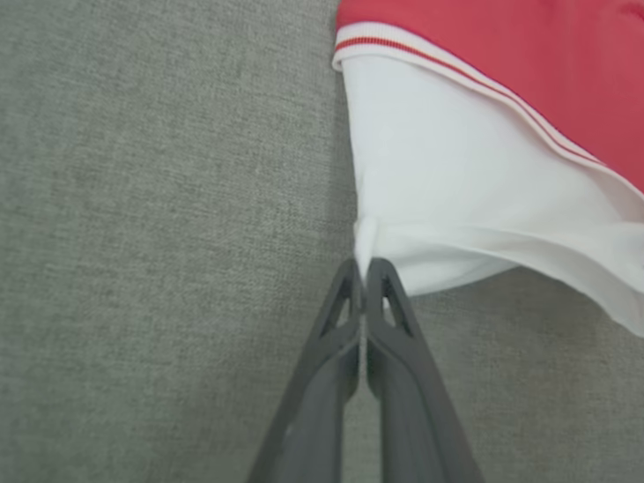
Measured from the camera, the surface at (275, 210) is 13.5 cm away.
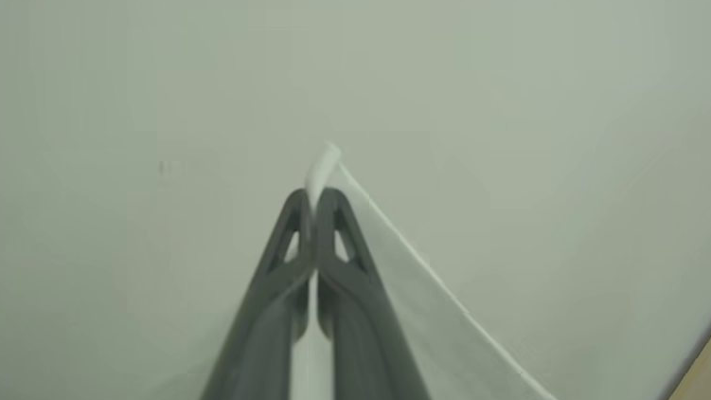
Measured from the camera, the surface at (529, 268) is 86.6 cm away.
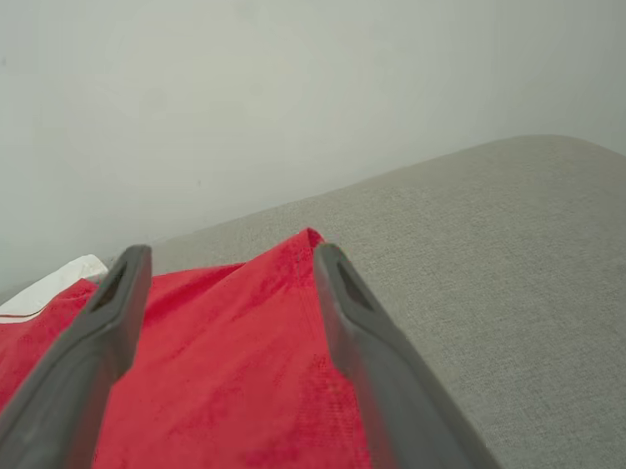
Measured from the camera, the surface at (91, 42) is 46.6 cm away.
